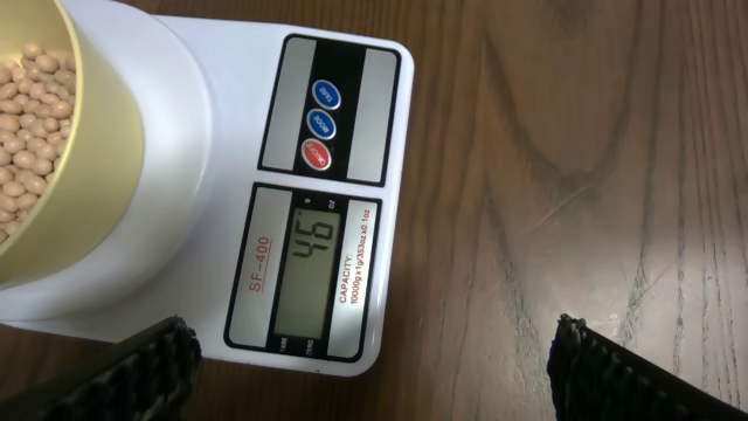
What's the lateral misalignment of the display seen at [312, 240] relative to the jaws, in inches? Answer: Around 1.0 inches to the left.
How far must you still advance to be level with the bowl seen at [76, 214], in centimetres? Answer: 3.1 centimetres more.
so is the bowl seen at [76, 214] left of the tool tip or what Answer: Yes
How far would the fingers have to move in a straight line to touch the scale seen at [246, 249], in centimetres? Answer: Looks like 8.4 centimetres.
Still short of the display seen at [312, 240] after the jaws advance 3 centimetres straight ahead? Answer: Yes
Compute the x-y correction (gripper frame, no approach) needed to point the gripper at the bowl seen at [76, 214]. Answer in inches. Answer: It's 3.6 inches to the left and 0.8 inches up.
